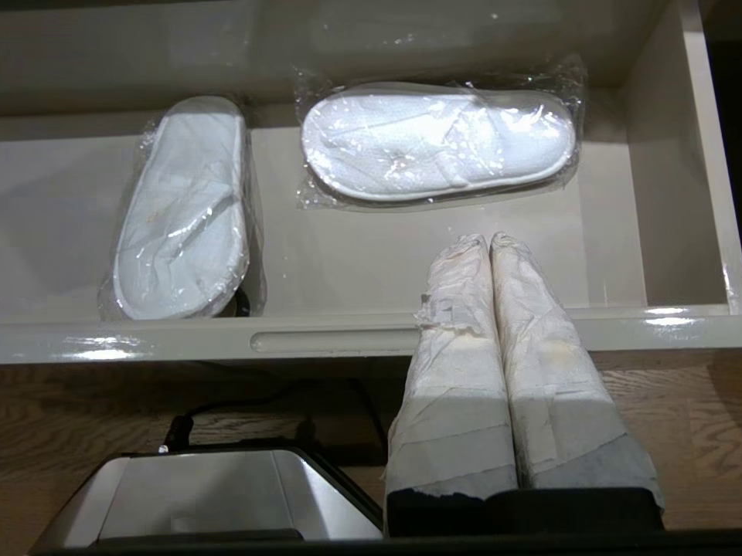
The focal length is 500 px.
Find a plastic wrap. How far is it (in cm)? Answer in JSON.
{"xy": [416, 140], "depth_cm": 50.6}
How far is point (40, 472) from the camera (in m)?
0.854
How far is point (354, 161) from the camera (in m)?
0.511
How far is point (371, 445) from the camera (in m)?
0.845
